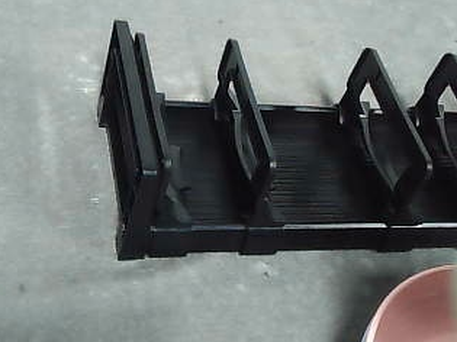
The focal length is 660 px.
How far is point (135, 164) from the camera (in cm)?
33.5
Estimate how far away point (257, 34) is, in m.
0.536
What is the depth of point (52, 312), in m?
0.351
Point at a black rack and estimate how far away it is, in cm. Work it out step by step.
Pixel: (346, 177)
Edges: (359, 55), (359, 248)
Span in pixels = 248 - 55 = 193 px
Actual span ≈ 12.8 cm
Depth = focal length · actual span / span in pixels = 660 · 12.8 / 193 = 43.8 cm
